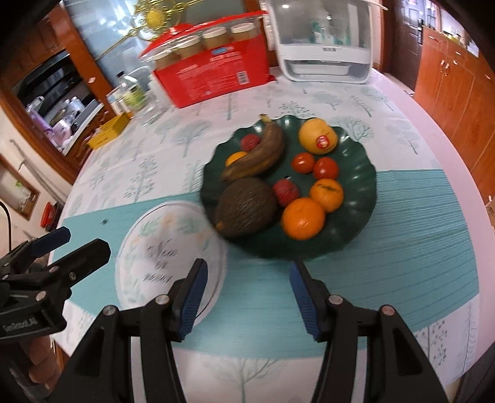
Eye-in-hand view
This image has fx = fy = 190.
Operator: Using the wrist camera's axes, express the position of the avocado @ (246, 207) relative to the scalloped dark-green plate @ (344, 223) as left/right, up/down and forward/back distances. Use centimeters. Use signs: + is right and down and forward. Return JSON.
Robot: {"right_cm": -10.9, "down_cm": -1.6, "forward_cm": -0.4}
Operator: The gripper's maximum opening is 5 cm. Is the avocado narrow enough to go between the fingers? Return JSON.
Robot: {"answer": false}
